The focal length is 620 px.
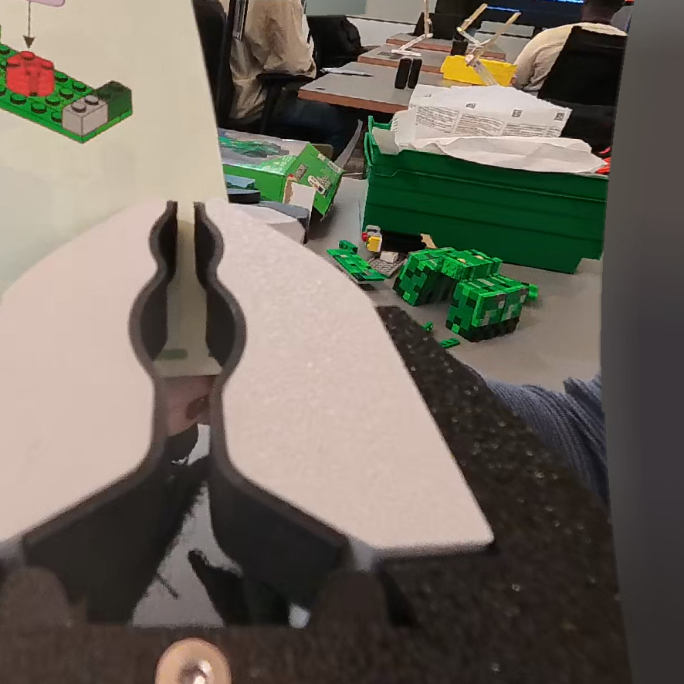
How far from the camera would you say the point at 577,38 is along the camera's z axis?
2.896m

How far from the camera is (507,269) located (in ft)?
2.819

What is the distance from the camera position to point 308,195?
2.575 feet

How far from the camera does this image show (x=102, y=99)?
130 mm

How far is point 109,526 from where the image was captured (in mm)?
68

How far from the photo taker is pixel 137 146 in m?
0.133

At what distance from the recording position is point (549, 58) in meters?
3.093
